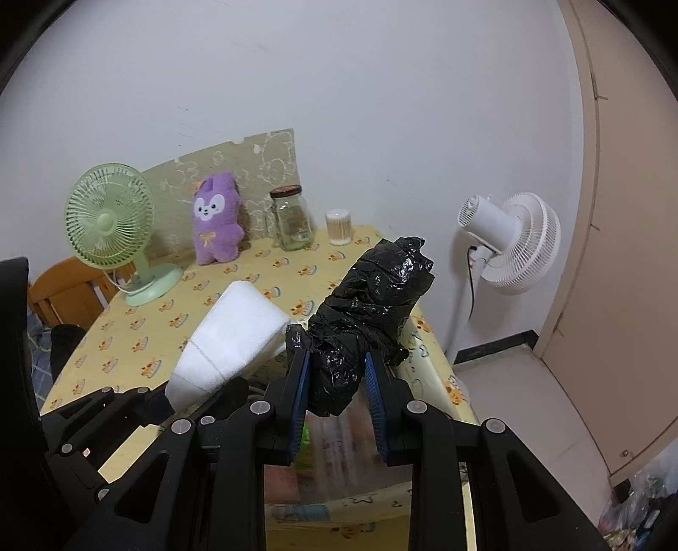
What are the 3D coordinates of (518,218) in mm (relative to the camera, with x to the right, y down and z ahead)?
(460, -188, 530)

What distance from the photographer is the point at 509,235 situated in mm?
530

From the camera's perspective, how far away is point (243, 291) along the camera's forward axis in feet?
0.522

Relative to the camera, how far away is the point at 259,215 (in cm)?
64.7

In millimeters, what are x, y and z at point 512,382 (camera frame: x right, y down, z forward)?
(823, 425, 967)

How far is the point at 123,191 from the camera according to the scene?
0.339 meters

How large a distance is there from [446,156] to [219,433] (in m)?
0.755

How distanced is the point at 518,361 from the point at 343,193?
3.804 ft

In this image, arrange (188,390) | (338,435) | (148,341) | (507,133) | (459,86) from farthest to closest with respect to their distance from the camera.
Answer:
(507,133) > (459,86) > (148,341) > (338,435) > (188,390)

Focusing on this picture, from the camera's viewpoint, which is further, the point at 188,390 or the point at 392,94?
the point at 392,94

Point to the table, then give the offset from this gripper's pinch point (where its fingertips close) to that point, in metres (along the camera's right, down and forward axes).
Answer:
(126,339), offset (-0.398, 0.053, 0.240)

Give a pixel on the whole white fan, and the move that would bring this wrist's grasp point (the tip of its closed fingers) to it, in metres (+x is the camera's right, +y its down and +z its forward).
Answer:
(513, 241), offset (0.434, -0.161, 0.402)

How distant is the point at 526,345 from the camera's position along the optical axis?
1115 mm

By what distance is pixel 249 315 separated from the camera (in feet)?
0.479

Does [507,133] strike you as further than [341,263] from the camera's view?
Yes

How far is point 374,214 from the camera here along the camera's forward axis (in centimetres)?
67.8

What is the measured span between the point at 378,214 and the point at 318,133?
26.8 cm

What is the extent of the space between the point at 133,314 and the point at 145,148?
448 millimetres

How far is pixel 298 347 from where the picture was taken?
125 mm
